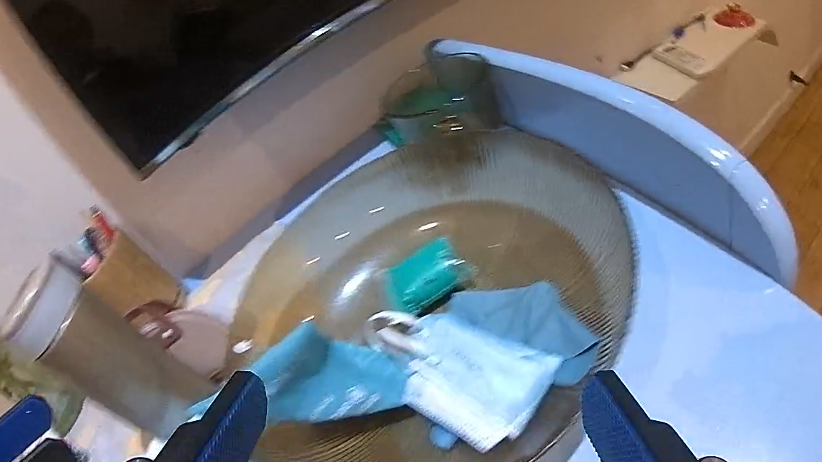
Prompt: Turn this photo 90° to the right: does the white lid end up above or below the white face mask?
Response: above

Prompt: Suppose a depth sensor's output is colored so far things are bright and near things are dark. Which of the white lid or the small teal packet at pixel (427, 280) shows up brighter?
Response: the small teal packet

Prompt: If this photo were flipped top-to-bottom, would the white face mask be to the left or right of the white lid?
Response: right

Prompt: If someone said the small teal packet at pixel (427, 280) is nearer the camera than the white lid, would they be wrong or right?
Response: wrong

